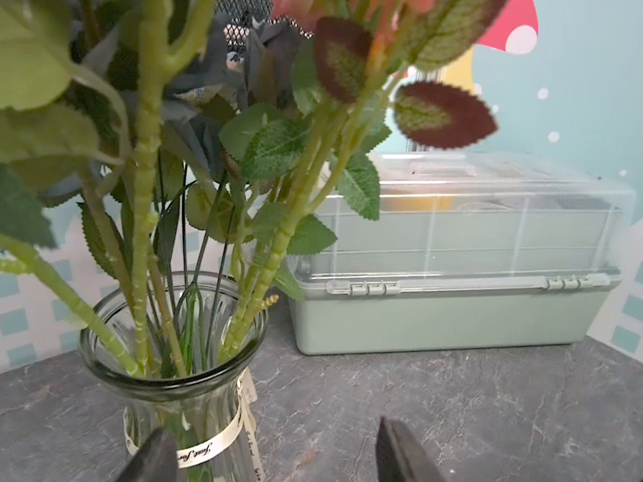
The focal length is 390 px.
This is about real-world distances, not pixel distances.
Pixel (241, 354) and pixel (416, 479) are 13.7 cm apart.
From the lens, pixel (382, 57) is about 10.7 cm away.
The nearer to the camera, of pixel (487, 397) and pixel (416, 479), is pixel (416, 479).
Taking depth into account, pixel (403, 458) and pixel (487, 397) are 45.5 cm apart.
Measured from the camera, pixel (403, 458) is 8.2 cm away.
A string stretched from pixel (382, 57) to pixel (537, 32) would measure 66.3 cm.
